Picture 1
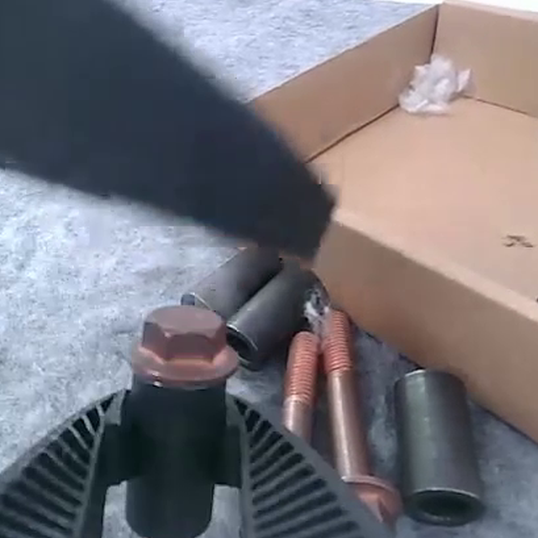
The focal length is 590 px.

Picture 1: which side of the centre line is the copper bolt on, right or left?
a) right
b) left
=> a
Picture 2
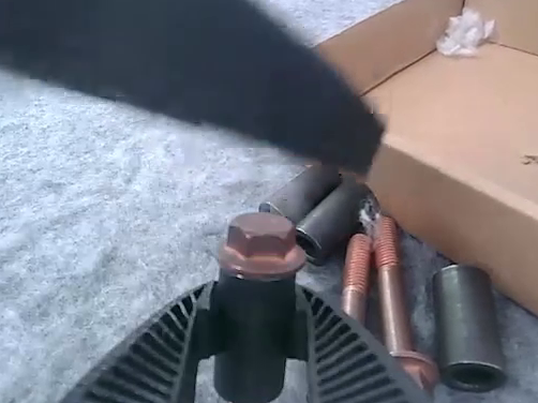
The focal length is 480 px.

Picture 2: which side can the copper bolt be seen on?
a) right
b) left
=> a
